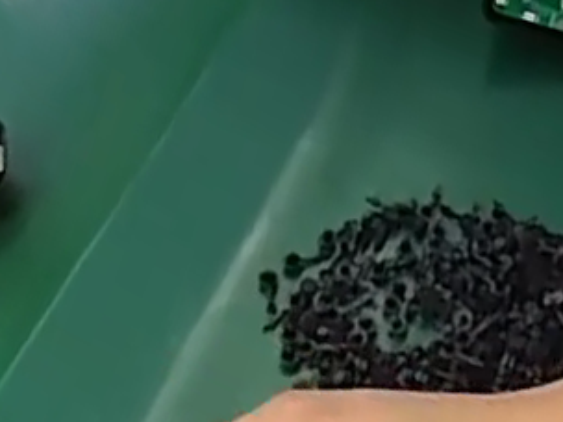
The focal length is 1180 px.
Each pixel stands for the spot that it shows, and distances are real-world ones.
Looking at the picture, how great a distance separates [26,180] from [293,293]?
120mm

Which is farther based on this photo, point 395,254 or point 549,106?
point 549,106

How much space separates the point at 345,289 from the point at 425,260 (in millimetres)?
30

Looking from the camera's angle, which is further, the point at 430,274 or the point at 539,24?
the point at 539,24

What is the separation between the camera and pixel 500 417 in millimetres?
267

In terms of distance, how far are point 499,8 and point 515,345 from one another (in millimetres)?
153

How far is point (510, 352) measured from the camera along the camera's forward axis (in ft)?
1.227

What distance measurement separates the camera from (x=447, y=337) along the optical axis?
15.09 inches

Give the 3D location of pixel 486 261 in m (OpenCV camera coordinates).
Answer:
(0.070, 0.017, 0.399)

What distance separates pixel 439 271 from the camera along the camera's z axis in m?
0.404

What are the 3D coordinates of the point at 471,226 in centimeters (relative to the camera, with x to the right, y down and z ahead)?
(6.7, 0.6, 41.4)

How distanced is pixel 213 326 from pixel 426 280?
0.242 feet

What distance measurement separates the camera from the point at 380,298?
40.2 centimetres

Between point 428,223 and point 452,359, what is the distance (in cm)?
6.1

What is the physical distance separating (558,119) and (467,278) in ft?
0.359

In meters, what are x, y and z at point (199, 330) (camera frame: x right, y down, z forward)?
(-0.027, 0.040, 0.402)

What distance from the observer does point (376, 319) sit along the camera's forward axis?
0.397 meters

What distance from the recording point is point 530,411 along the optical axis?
0.267 m

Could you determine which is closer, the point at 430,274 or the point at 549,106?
the point at 430,274

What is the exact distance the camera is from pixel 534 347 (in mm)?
375

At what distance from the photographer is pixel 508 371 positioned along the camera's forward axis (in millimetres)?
372
